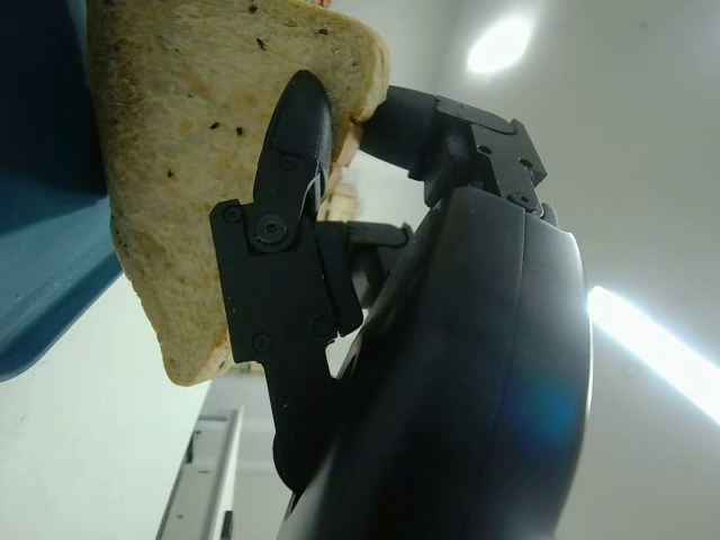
* **distant one of the point at (x=649, y=64), the point at (x=692, y=190):** The point at (x=649, y=64)
* **distant one of the point at (x=17, y=519), the point at (x=227, y=457):** The point at (x=227, y=457)
* **the point at (x=678, y=77) camera range:** 166 centimeters
* **the point at (x=673, y=68) distance from viewpoint:** 168 centimeters
* **distance camera to the point at (x=680, y=57):** 166 centimeters
